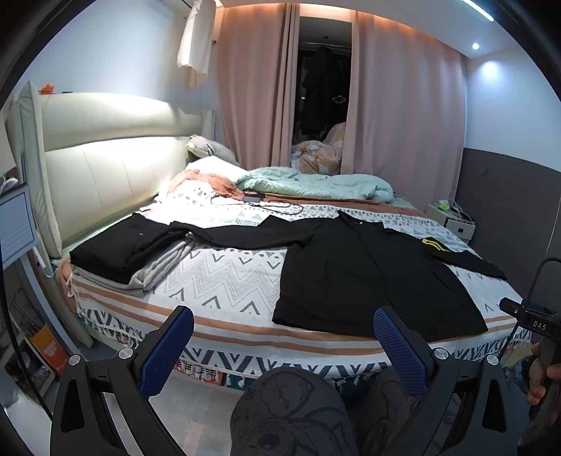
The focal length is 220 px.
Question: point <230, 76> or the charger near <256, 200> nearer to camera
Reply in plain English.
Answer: Of point <230, 76> and the charger near <256, 200>, the one in front from the camera's view is the charger near <256, 200>.

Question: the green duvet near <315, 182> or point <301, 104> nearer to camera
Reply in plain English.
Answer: Of the green duvet near <315, 182> and point <301, 104>, the one in front from the camera's view is the green duvet near <315, 182>.

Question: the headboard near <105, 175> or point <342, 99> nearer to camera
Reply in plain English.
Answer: Of the headboard near <105, 175> and point <342, 99>, the one in front from the camera's view is the headboard near <105, 175>.

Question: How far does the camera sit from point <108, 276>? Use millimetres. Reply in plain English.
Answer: The distance between the lens and point <108, 276> is 347 mm.

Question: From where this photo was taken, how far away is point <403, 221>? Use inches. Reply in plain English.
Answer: From the lens, point <403, 221> is about 39.5 in away.

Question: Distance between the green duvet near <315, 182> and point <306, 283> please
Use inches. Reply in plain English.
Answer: The actual distance between the green duvet near <315, 182> and point <306, 283> is close to 49.8 in.

